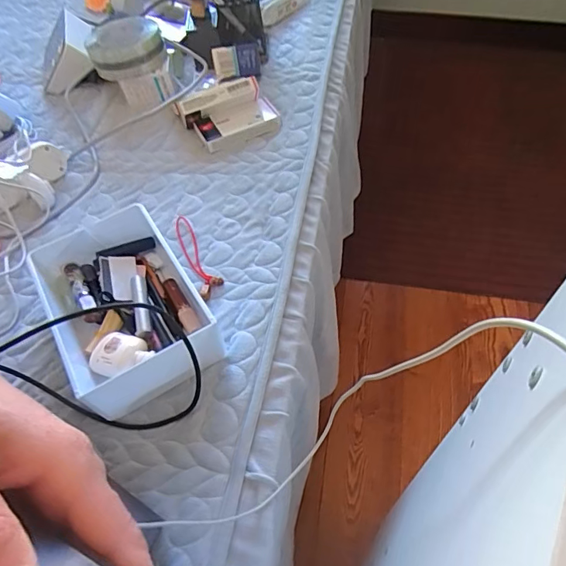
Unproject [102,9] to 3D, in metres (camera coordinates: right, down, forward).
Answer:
(-0.369, -0.564, 1.039)

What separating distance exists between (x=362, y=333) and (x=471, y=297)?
0.920ft

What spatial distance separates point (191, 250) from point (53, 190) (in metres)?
0.247

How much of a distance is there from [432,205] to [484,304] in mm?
342

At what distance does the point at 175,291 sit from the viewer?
57.2 centimetres

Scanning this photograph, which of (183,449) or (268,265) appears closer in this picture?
(183,449)

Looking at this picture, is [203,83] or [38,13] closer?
[203,83]

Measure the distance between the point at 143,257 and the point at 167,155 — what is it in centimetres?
21.9

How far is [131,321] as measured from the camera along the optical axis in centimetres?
54.3

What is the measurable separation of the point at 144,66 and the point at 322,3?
399 mm

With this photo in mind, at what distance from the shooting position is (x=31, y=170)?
708mm

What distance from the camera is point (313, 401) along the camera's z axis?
2.070 ft

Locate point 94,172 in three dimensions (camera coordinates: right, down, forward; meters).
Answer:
(-0.286, -0.166, 0.753)

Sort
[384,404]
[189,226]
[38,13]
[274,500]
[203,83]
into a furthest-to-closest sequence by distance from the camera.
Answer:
[38,13], [384,404], [203,83], [189,226], [274,500]

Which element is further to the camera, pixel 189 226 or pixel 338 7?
pixel 338 7

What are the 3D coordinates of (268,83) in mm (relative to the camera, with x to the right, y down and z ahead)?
(-22, -347, 849)

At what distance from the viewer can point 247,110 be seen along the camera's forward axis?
0.757 meters

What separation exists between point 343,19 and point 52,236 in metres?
0.678

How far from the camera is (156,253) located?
2.034 ft

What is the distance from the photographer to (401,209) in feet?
4.205

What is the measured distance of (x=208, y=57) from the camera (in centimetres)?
85.1

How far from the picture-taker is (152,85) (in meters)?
0.826

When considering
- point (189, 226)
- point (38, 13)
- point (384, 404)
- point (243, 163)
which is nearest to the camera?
point (189, 226)
